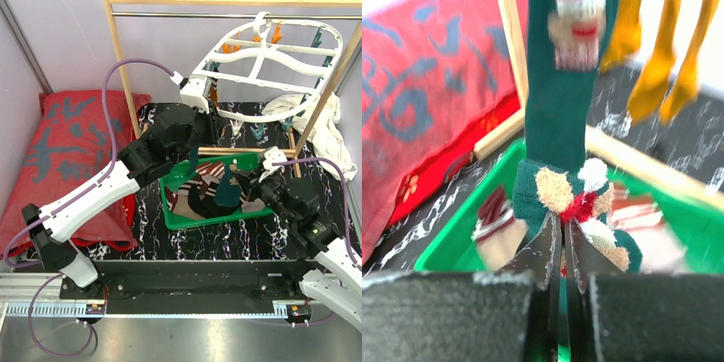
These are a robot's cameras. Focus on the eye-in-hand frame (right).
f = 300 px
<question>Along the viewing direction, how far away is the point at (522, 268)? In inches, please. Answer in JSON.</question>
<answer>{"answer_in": 3.2}</answer>
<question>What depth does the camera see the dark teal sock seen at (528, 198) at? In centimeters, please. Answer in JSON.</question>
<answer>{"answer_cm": 14.0}</answer>
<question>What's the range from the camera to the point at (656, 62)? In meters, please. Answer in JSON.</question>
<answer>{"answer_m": 0.343}</answer>
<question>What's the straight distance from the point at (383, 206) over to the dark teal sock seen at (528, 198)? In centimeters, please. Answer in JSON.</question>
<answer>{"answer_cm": 42.4}</answer>
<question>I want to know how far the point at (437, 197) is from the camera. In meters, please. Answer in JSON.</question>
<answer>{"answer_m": 0.510}</answer>
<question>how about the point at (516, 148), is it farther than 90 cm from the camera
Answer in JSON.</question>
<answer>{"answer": false}</answer>
